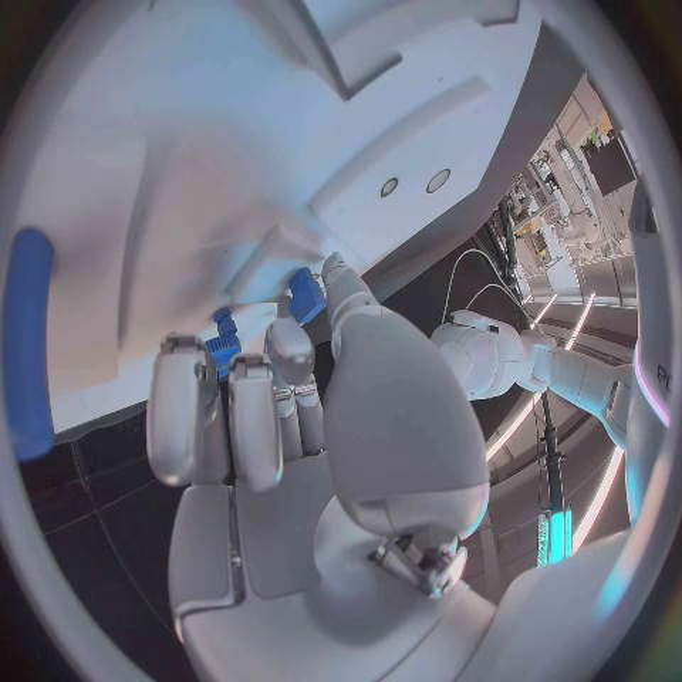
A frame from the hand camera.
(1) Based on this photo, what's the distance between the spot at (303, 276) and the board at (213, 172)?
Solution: 8.5 cm
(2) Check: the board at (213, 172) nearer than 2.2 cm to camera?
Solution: No
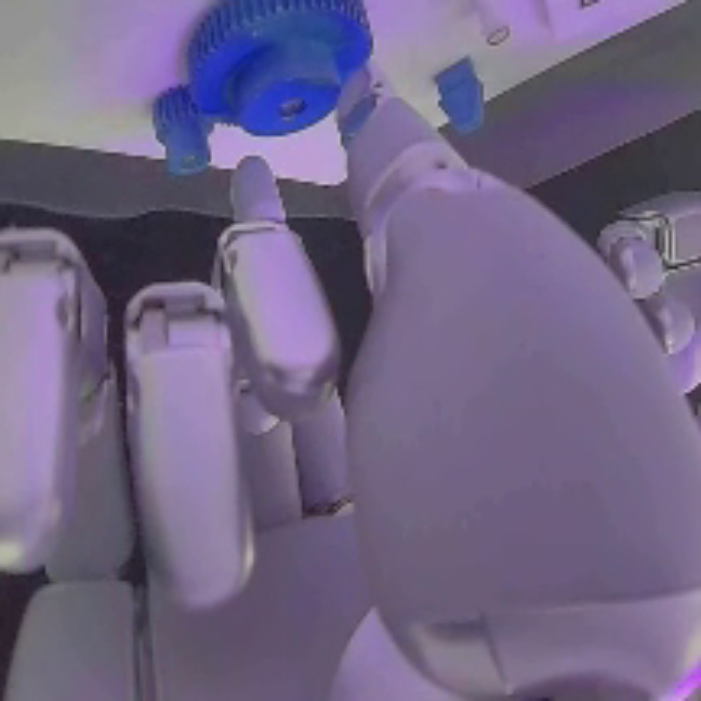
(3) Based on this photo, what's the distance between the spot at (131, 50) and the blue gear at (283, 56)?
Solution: 4.9 cm
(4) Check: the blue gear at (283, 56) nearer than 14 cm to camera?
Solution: Yes
